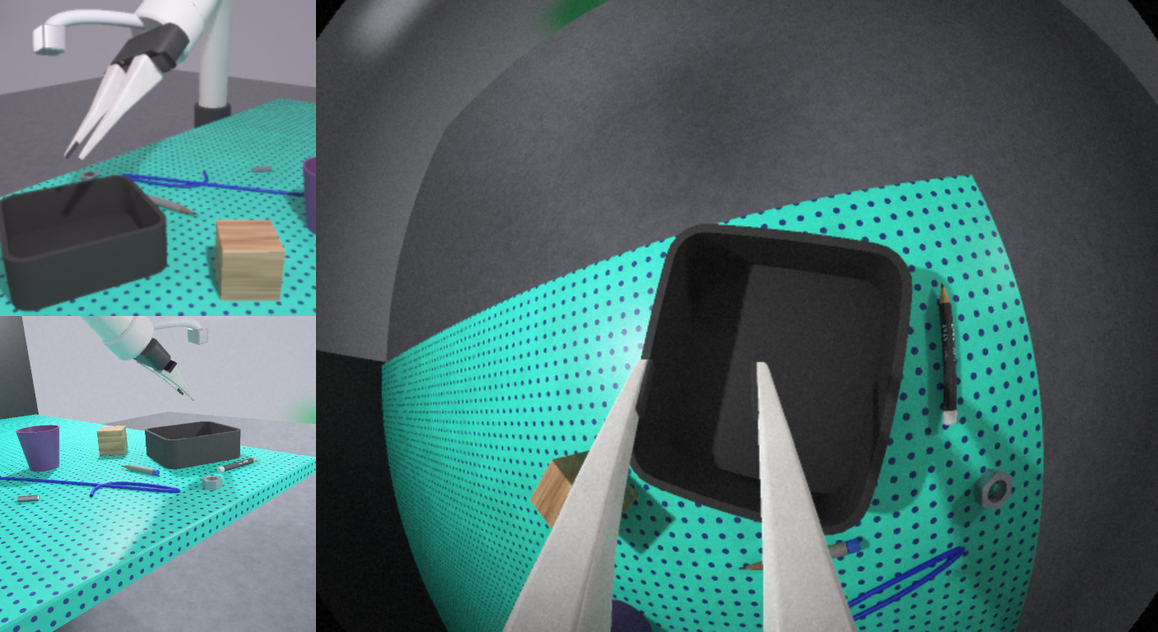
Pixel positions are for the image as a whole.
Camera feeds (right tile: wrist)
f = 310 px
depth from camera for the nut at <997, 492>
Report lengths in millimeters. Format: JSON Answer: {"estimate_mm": 141}
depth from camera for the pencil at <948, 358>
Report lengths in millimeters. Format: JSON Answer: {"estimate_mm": 168}
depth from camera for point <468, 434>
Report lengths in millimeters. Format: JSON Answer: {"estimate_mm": 278}
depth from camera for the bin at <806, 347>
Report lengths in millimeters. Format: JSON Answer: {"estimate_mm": 199}
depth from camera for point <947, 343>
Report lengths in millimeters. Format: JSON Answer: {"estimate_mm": 170}
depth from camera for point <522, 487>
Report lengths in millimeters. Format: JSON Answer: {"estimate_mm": 241}
